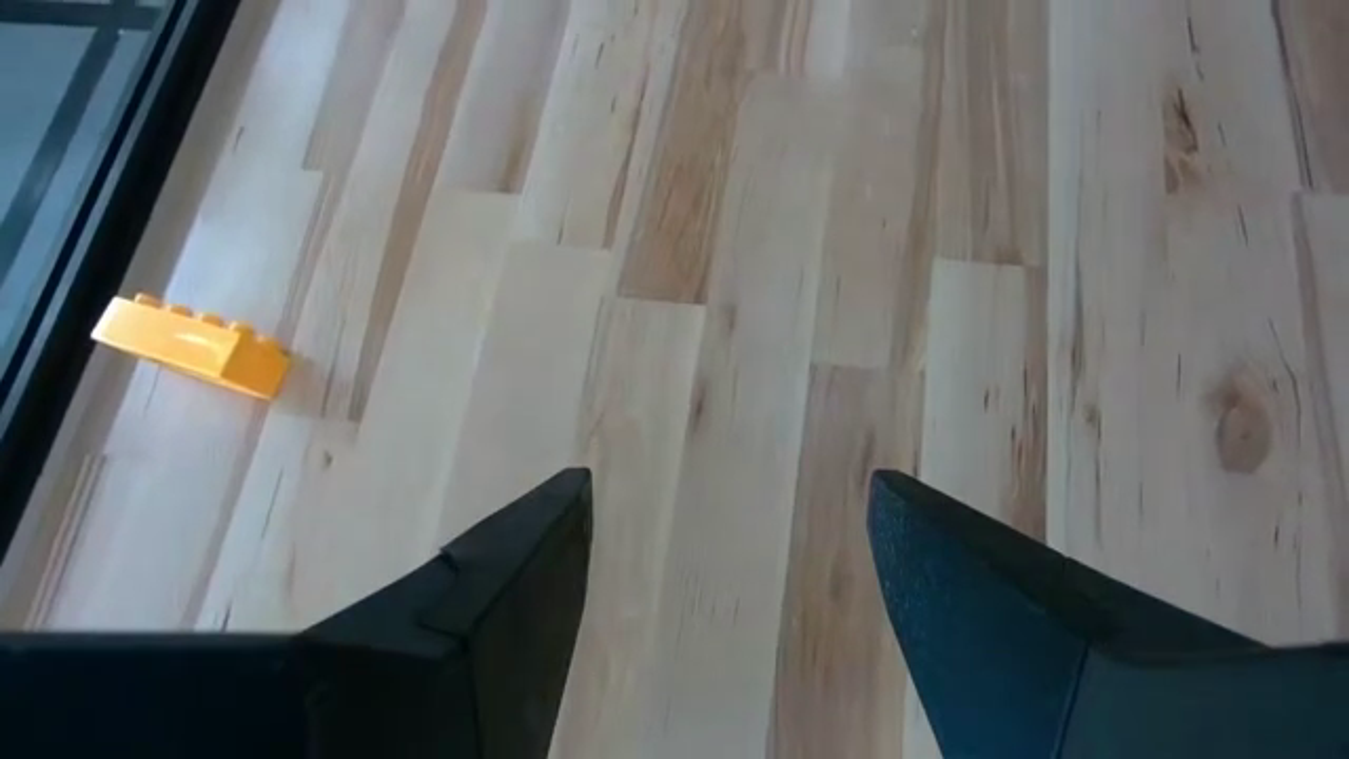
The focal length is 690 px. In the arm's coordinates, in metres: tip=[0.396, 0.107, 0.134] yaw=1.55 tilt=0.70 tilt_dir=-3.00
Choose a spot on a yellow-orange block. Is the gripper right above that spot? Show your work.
Yellow-orange block: at (218, 351)
Spot straight below the gripper: (765, 574)
Offset right in the image ≈ -0.208 m
Offset up in the image ≈ 0.084 m
Image right, in the arm's axes = (cos(yaw), sin(yaw)) = (cos(1.55), sin(1.55)) = (0.021, 1.000)
Image up, in the arm's axes = (-sin(yaw), cos(yaw)) = (-1.000, 0.021)
Move = offset right × image right + offset up × image up = -0.208 × (0.021, 1.000) + 0.084 × (-1.000, 0.021) = (-0.088, -0.206) m
Goal = tip + move = (0.396, 0.107) + (-0.088, -0.206) = (0.308, -0.099) m
Length of the move = √((-0.088)² + (-0.206)²) = 0.224 m
Lined up (within 0.02 m)? 0.224 ≥ 0.02, so no
